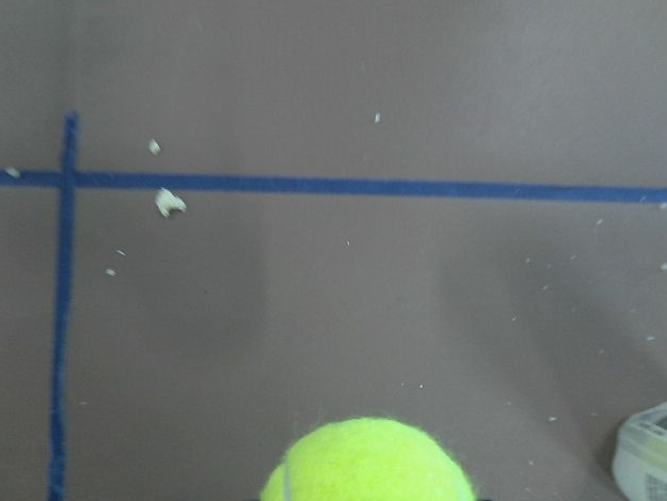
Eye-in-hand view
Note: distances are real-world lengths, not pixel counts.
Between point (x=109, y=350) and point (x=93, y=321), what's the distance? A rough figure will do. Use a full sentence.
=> Point (x=109, y=350) and point (x=93, y=321) are 20 millimetres apart.
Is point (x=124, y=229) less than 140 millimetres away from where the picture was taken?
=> no
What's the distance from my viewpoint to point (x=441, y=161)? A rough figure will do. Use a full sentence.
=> In camera coordinates, point (x=441, y=161) has a depth of 306 millimetres.
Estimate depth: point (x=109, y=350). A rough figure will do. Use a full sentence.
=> Point (x=109, y=350) has a depth from the camera of 291 millimetres.
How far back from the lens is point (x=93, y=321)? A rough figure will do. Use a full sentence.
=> From where the picture was taken, point (x=93, y=321) is about 292 millimetres away.
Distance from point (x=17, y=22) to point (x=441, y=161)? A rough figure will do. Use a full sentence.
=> Going straight from point (x=441, y=161) to point (x=17, y=22) covers 272 millimetres.
